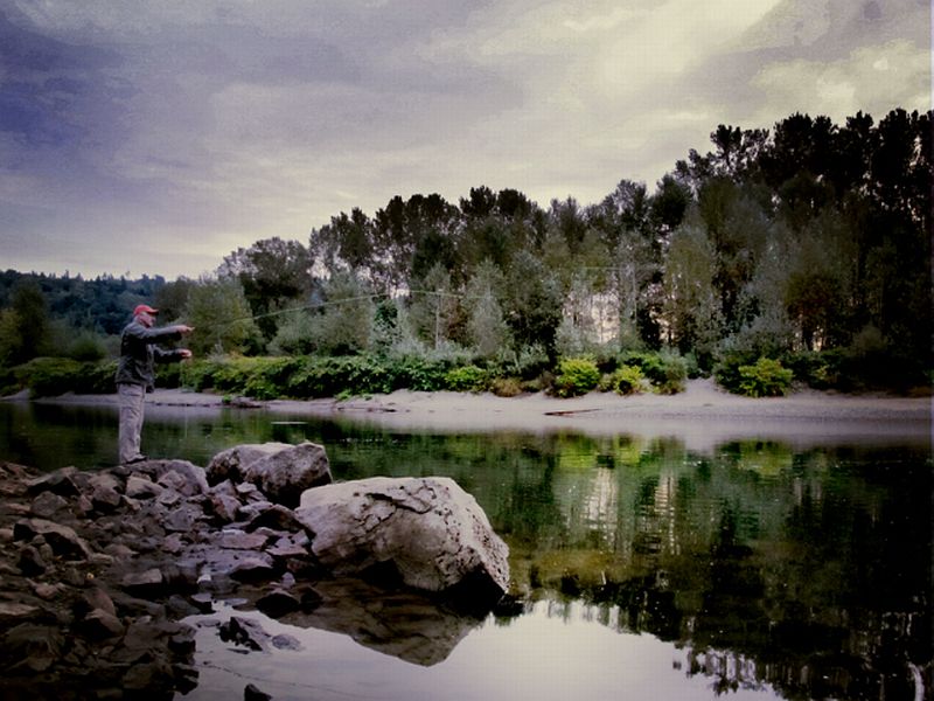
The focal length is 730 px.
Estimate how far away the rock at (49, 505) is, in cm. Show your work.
Endpoints: (31, 505), (67, 505)
Real span ≈ 33.0 cm
Span in the image = 67 - 31 = 36 px
Depth = focal length · real span / span in the image = 730 · 33.0 / 36 = 669.2 cm
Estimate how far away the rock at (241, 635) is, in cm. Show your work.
Endpoints: (218, 625), (270, 639)
Real span ≈ 33.3 cm
Span in the image = √((270 - 218)² + (639 - 625)²) = 54 px
Depth = focal length · real span / span in the image = 730 · 33.3 / 54 = 450.2 cm
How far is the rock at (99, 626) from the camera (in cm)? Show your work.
Endpoints: (80, 625), (123, 625)
Real span ≈ 24.3 cm
Span in the image = 123 - 80 = 43 px
Depth = focal length · real span / span in the image = 730 · 24.3 / 43 = 412.5 cm
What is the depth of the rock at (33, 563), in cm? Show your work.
Endpoints: (31, 545), (31, 577)
Real span ≈ 21.5 cm
Span in the image = 577 - 545 = 32 px
Depth = focal length · real span / span in the image = 730 · 21.5 / 32 = 490.5 cm
